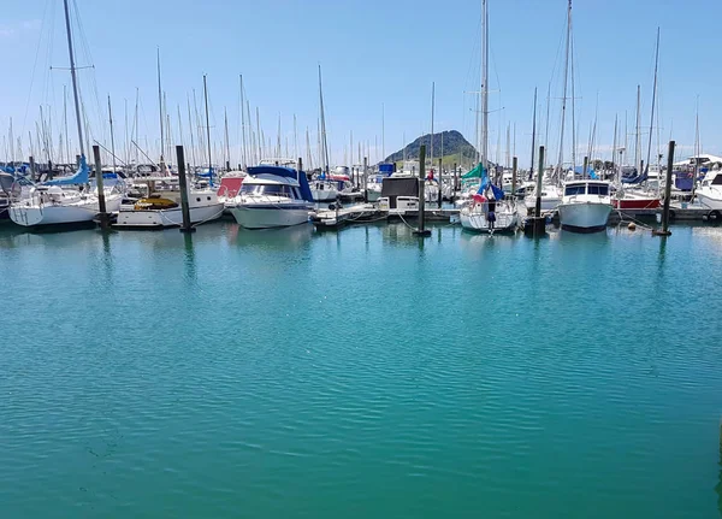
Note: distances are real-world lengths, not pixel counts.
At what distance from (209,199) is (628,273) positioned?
108ft

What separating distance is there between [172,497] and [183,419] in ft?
8.20

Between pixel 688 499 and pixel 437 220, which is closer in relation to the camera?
pixel 688 499

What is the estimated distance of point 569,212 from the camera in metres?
37.5

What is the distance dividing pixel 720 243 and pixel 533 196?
1947 cm

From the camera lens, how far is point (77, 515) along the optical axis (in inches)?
313

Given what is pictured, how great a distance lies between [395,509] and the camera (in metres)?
7.96

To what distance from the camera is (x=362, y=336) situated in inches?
619

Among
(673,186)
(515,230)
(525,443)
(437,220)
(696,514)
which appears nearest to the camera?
(696,514)

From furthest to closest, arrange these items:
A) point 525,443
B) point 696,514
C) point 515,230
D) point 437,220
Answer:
point 437,220, point 515,230, point 525,443, point 696,514

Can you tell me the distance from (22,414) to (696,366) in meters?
14.8

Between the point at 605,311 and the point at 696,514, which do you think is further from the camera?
the point at 605,311

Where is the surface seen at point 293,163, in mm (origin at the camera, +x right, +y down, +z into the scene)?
(-7098, -10051, 57438)

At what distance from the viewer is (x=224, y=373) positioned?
1299 cm

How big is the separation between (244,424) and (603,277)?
18431 mm

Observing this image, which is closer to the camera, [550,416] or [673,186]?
[550,416]

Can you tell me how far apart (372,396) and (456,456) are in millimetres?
2703

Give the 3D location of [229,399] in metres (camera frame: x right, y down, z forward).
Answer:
(-2.78, 2.94, 11.59)

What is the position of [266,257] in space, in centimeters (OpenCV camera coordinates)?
(-526, -13, 3066)

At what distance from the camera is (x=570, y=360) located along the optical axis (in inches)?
532

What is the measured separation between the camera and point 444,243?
34.6m

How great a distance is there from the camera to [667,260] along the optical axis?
28047mm

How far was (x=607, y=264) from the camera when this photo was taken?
26.8m
